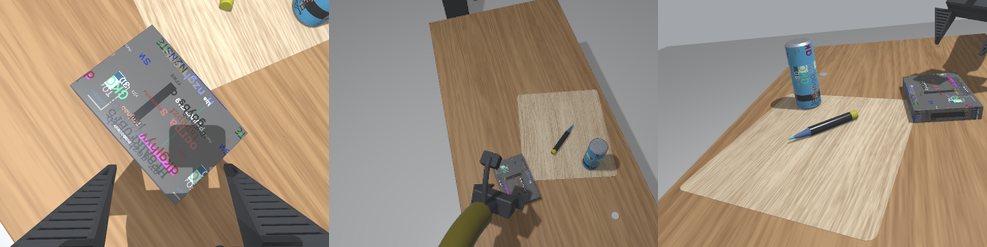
What's the distance to the point at <286, 103> from the camera position?
A) 19.0 centimetres B) 28.7 centimetres
B)
Find the distance between the point at <223, 204> and the camera.
A) 25.5 centimetres B) 52.7 centimetres
A)
I need to know if the box at pixel <159, 113> is closer than 10 centimetres to the camera.
A) Yes B) No
B)
Distance from the box at pixel <159, 113> to the point at <202, 103>?
A) 4.6 centimetres B) 8.5 centimetres
A)
Tell me the distance from the viewpoint to the point at <127, 196>.
A) 14.9 centimetres B) 24.0 centimetres
B)
I need to know which is nearer the camera, the point at <69, 8> or the point at <40, 219>.
A) the point at <40, 219> B) the point at <69, 8>
A)
What depth does the camera see the point at <202, 103> at?
A) 48.8 centimetres B) 69.2 centimetres C) 24.2 centimetres D) 34.3 centimetres
C)
How far does the camera sit from the point at <17, 138>?
A) 23.1 centimetres B) 14.8 centimetres C) 35.8 centimetres
A)
